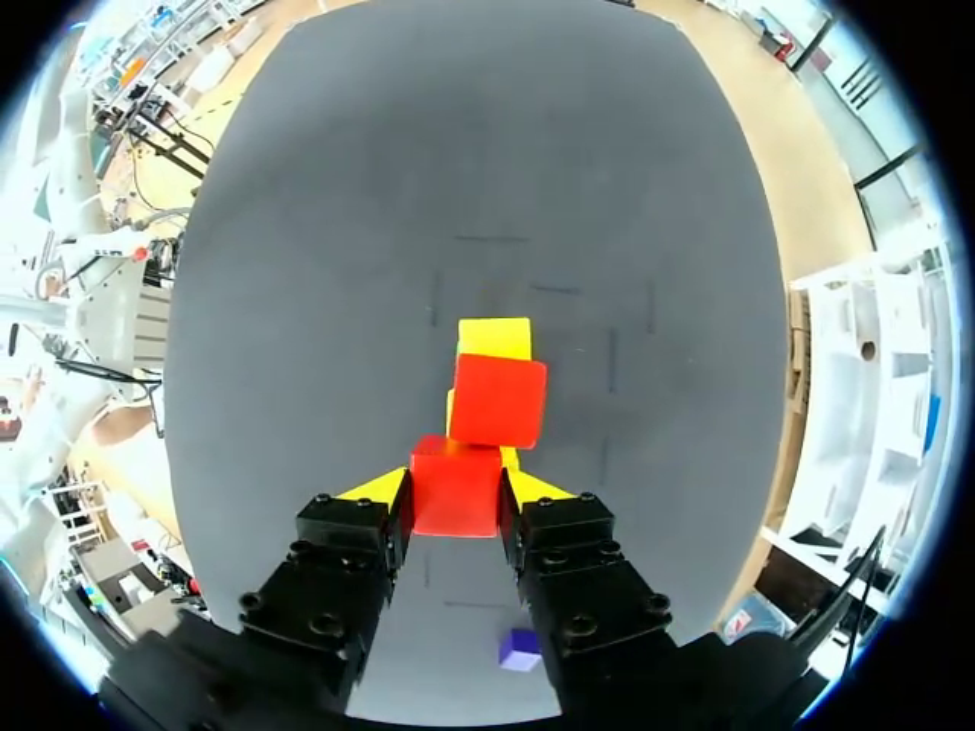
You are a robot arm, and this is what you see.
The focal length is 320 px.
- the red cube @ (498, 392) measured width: 29 mm.
